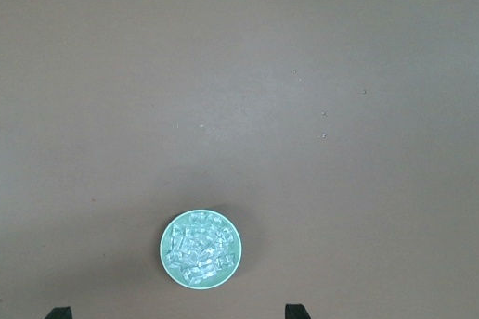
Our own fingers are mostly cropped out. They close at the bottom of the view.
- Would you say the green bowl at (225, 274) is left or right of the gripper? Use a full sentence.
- To reach the green bowl at (225, 274), the hand has to go right.
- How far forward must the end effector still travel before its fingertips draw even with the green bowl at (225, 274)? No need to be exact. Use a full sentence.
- Moving straight along its axis, the tool tip reaches the level of the green bowl at (225, 274) after 16 inches.
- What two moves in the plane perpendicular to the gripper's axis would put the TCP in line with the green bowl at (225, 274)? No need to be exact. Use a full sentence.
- The alignment correction needed for the green bowl at (225, 274) in the gripper frame is 2 inches right and 6 inches down.
